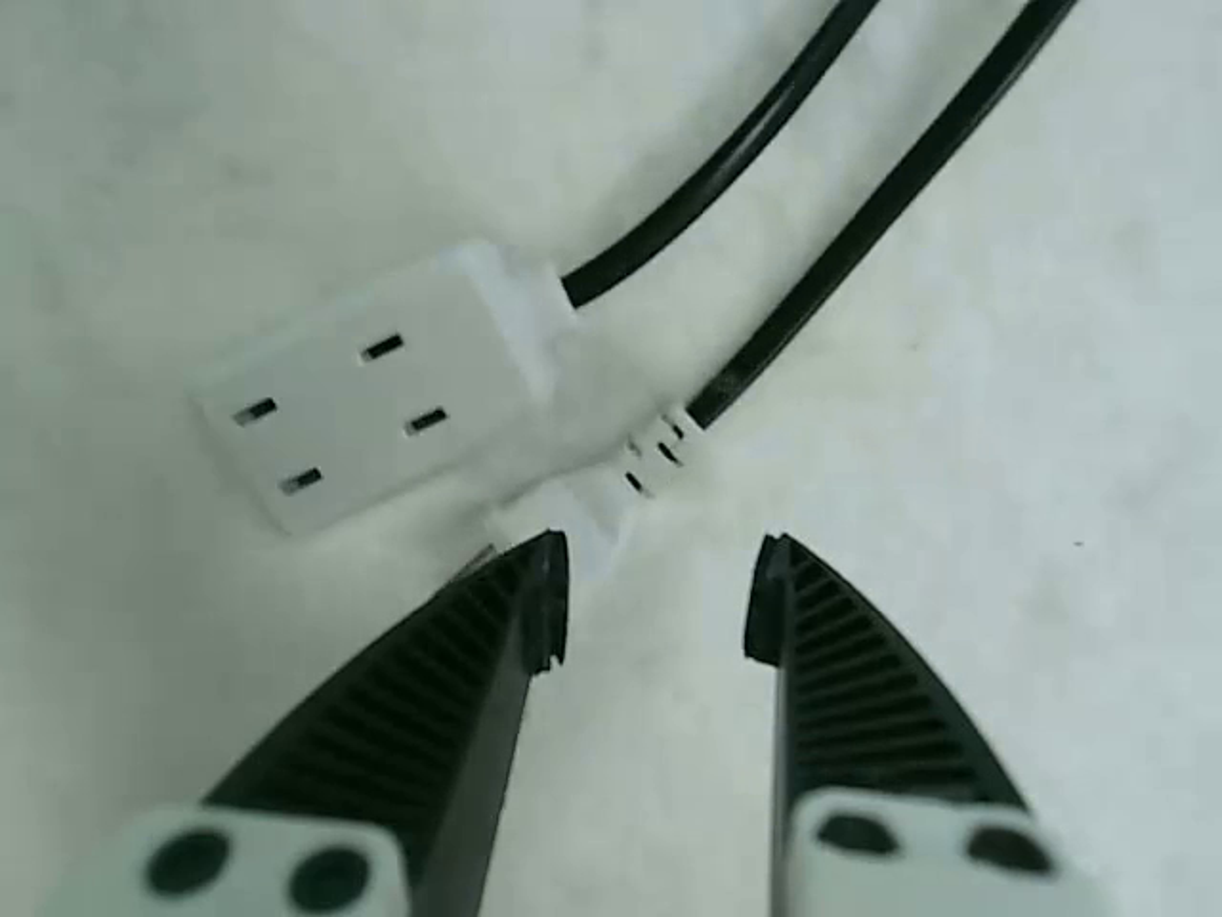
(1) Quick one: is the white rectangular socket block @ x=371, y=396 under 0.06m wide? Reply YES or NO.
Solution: YES.
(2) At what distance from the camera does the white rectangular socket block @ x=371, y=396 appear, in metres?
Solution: 0.148m.
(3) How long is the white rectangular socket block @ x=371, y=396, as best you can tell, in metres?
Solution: 0.066m.
